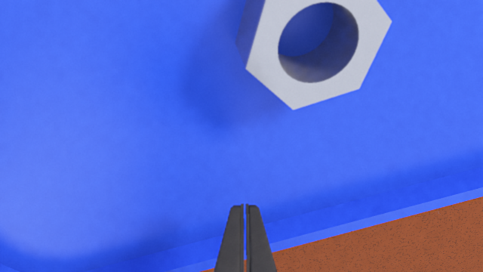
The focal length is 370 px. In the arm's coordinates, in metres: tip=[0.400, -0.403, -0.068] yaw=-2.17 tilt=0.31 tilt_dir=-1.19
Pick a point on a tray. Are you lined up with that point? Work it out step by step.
Tray: pixel (204, 137)
Spot straight below the gripper: (233, 163)
Offset right in the picture ≈ -0.011 m
Offset up in the picture ≈ 0.014 m
Picture right, in the arm's axes = (cos(yaw), sin(yaw)) = (cos(-2.17), sin(-2.17)) = (-0.564, -0.826)
Picture up, in the arm's axes = (-sin(yaw), cos(yaw)) = (0.826, -0.564)
Move = offset right · picture right + offset up · picture up = -0.011 · (-0.564, -0.826) + 0.014 · (0.826, -0.564) = (0.018, 0.001) m
New position = tip + move = (0.400, -0.403) + (0.018, 0.001) = (0.418, -0.402) m
Distance to move = √(0.018² + 0.001²) = 0.018 m
Lined up (within 0.02 m)? 0.018 < 0.02, so yes
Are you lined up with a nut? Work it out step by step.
Nut: pixel (318, 65)
Spot straight below the gripper: (233, 163)
Offset right in the picture ≈ 0.027 m
Offset up in the picture ≈ 0.047 m
Picture right, in the arm's axes = (cos(yaw), sin(yaw)) = (cos(-2.17), sin(-2.17)) = (-0.564, -0.826)
Picture up, in the arm's axes = (-sin(yaw), cos(yaw)) = (0.826, -0.564)
Move = offset right · picture right + offset up · picture up = 0.027 · (-0.564, -0.826) + 0.047 · (0.826, -0.564) = (0.024, -0.049) m
New position = tip + move = (0.400, -0.403) + (0.024, -0.049) = (0.424, -0.452) m
Distance to move = √(0.024² + (-0.049)²) = 0.055 m
Lined up (within 0.02 m)? 0.055 ≥ 0.02, so no
